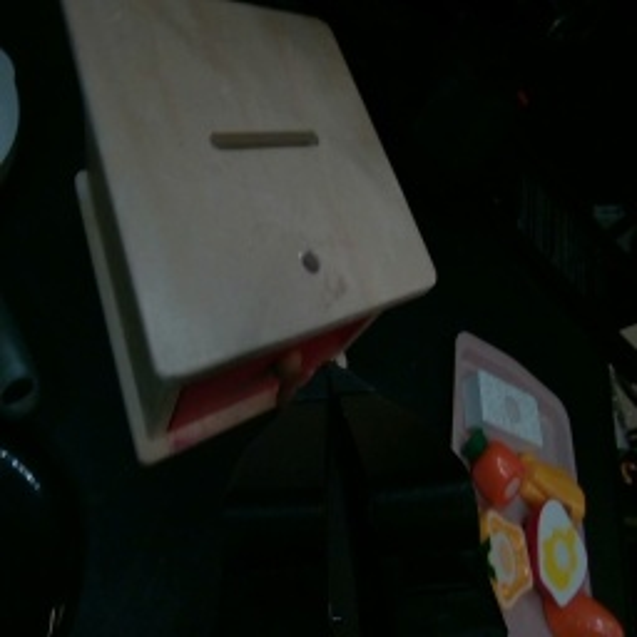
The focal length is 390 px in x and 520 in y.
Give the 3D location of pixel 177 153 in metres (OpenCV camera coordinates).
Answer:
(-0.056, -0.050, 0.153)

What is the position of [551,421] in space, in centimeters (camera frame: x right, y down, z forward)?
(22.5, 7.3, 37.6)

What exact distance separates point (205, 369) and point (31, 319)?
0.135 m

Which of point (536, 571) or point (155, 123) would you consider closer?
point (155, 123)

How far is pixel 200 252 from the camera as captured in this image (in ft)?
0.474

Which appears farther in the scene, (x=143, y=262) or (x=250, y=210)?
(x=250, y=210)

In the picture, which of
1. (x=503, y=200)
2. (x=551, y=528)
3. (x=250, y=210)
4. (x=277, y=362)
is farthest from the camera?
(x=503, y=200)

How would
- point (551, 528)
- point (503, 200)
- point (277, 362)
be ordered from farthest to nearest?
point (503, 200) → point (551, 528) → point (277, 362)

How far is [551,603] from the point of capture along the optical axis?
286 mm

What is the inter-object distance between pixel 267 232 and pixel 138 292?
5.4cm

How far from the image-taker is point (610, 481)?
15.31 inches

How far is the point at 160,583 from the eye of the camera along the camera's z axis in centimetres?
19.3

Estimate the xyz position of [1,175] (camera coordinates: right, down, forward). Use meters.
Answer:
(-0.171, -0.059, 0.207)

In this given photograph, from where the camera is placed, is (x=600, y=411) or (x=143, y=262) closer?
(x=143, y=262)

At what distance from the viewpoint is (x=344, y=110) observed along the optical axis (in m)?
0.210

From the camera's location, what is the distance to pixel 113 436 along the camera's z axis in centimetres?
20.4

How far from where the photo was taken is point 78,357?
8.22 inches

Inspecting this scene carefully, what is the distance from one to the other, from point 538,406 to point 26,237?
41.7cm

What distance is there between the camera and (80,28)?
0.150 metres

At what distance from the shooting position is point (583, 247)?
55.0cm

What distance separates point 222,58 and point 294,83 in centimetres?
3.7

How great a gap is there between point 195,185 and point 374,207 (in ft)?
0.288

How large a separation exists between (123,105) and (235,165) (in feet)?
0.147
